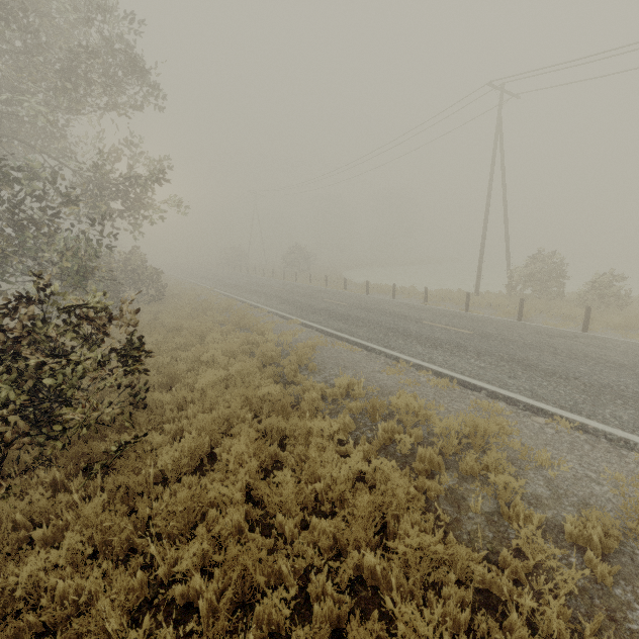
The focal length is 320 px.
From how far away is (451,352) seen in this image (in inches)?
395

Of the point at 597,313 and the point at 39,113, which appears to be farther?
the point at 597,313

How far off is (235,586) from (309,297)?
57.3 feet

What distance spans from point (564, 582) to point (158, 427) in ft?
22.0

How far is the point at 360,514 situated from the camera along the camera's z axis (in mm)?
4073

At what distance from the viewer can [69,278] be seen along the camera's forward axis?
894 centimetres

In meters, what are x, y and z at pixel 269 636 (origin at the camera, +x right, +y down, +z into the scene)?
(-0.50, 3.14, 3.21)

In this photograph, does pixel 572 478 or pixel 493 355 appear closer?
pixel 572 478

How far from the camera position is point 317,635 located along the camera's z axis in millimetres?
2993

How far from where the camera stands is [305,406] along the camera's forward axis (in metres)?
6.82

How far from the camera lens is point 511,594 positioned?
3427 mm

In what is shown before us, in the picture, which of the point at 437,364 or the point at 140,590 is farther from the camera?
the point at 437,364

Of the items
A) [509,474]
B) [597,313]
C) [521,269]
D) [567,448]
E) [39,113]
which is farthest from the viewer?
[521,269]

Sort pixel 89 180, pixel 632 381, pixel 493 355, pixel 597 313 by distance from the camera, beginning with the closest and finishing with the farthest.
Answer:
pixel 632 381 → pixel 493 355 → pixel 89 180 → pixel 597 313

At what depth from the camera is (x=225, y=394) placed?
310 inches

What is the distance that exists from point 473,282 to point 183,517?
3319cm

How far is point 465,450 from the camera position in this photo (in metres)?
5.70

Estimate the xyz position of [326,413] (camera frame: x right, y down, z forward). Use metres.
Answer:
(0.14, 2.05, 7.10)

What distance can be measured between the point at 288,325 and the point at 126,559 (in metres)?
11.2

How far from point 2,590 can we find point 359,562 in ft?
12.7

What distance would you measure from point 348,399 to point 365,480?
2471 mm

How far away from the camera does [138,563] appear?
3.69m
